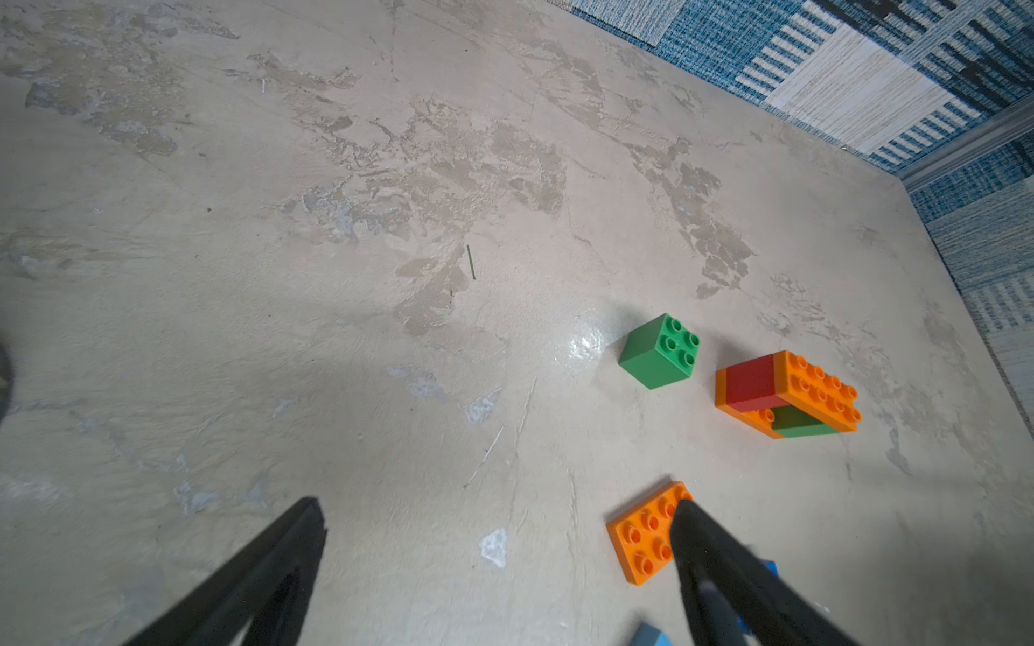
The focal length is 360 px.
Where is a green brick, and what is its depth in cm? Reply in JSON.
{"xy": [658, 355], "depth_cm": 24.2}
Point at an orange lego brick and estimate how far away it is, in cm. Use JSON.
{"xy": [637, 532], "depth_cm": 21.4}
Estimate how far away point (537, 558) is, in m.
0.201
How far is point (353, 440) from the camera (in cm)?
19.2
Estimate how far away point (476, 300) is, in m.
0.250
